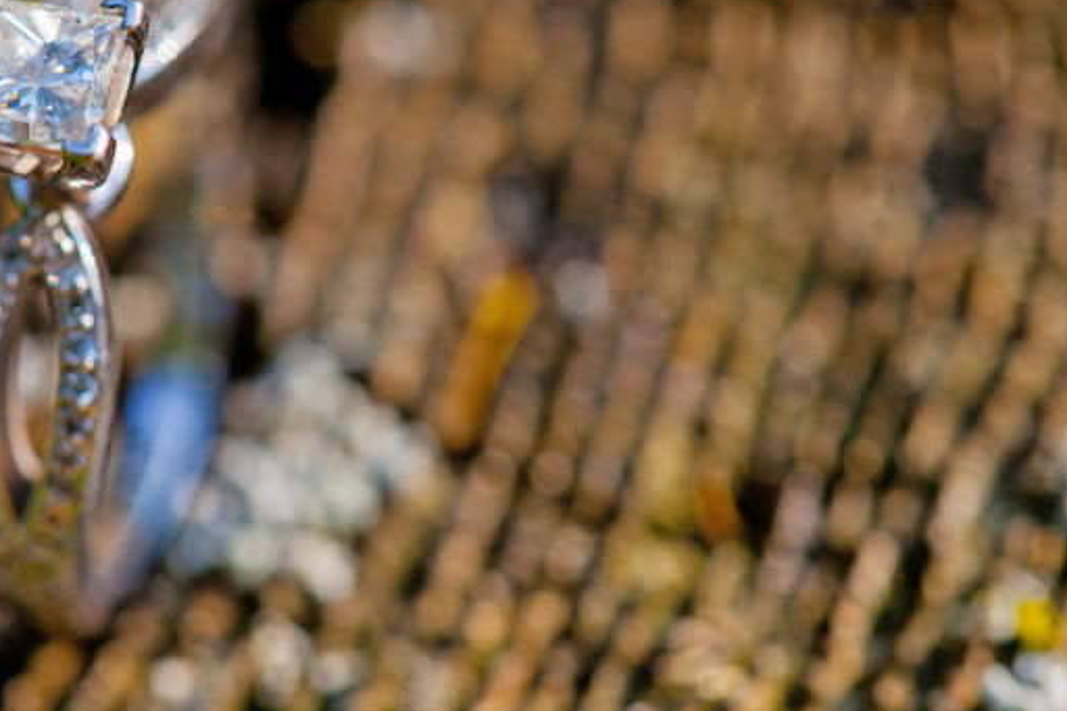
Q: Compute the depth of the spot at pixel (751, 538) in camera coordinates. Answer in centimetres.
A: Roughly 6.9 cm from the viewpoint.
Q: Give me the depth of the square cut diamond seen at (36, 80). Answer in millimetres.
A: 58 mm, roughly.
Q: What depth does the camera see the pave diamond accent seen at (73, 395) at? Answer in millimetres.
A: Maybe 62 mm.
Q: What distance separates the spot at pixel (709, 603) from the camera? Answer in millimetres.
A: Around 67 mm.
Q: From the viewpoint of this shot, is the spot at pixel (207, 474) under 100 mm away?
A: yes
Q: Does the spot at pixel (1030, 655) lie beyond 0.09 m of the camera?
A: no
